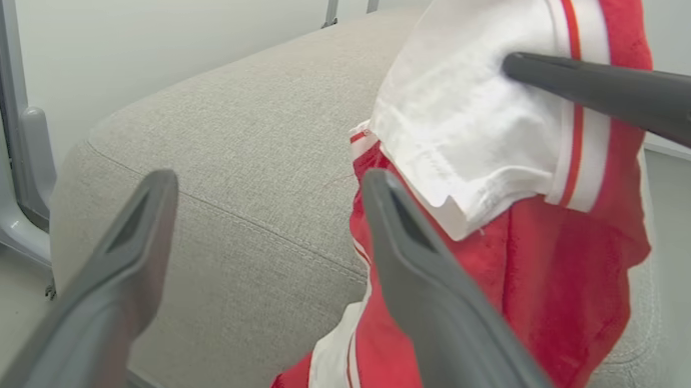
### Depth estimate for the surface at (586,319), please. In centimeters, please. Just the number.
22.4

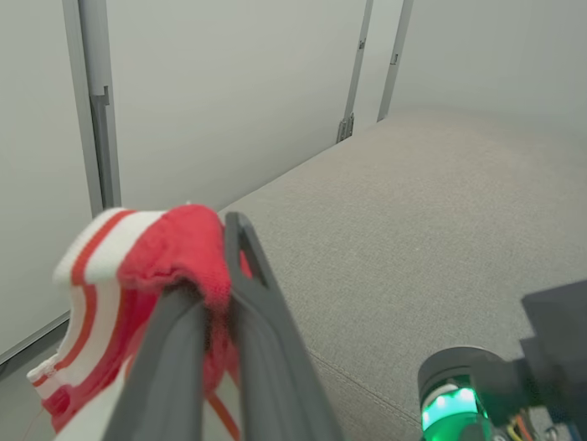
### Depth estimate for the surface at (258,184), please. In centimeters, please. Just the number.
126.0

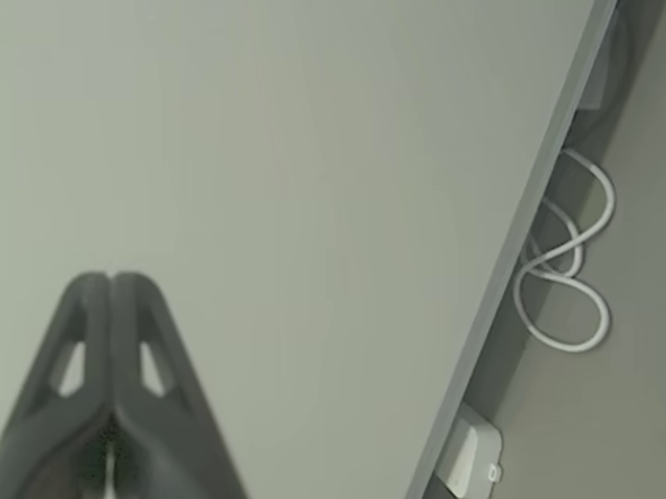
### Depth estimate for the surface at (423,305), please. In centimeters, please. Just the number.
88.0

